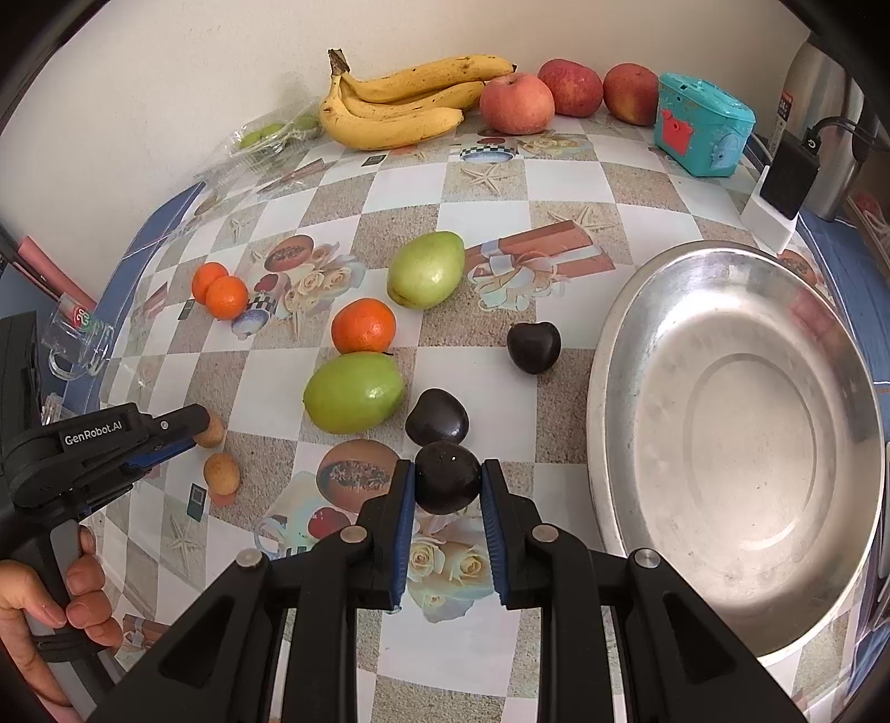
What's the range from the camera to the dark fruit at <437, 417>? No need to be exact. About 15 centimeters.
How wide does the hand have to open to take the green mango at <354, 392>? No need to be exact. About 5 centimeters, judging by the image.
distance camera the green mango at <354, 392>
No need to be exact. The camera is 15 centimeters from the green mango at <354, 392>.
